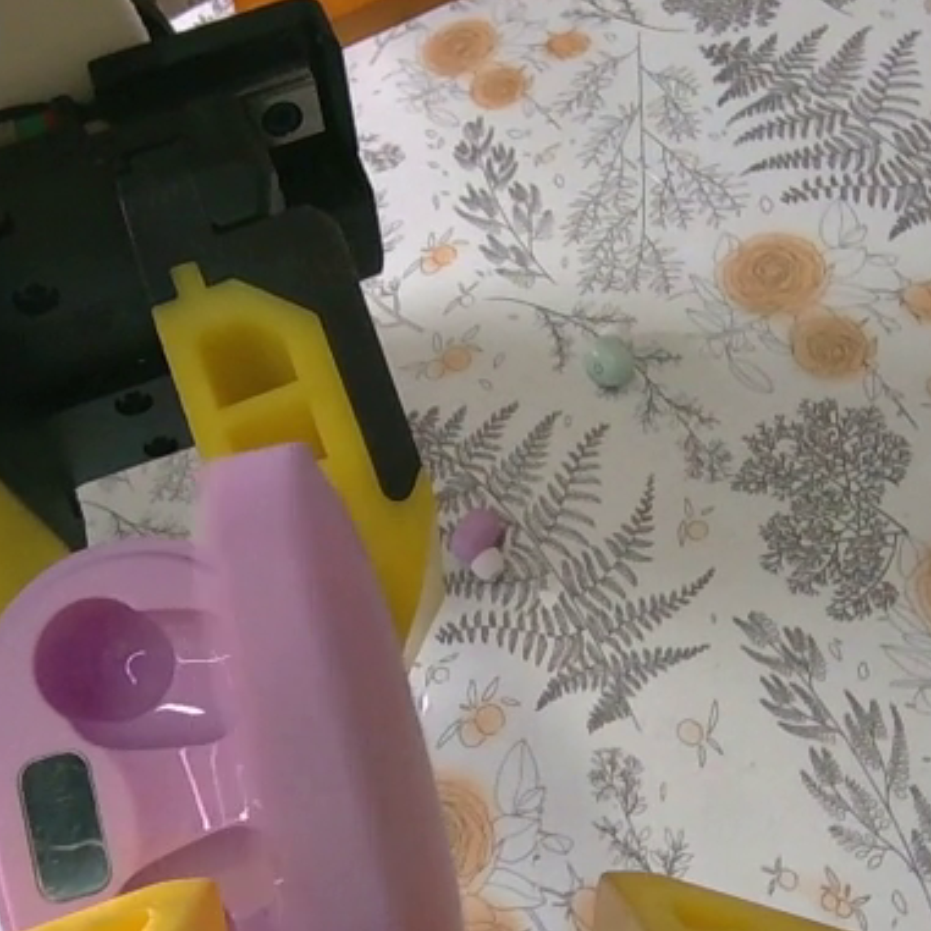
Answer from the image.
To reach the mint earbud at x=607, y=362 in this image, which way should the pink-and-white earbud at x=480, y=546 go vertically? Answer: up
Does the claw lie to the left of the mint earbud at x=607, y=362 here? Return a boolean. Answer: true
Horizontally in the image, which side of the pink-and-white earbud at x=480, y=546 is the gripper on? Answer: left
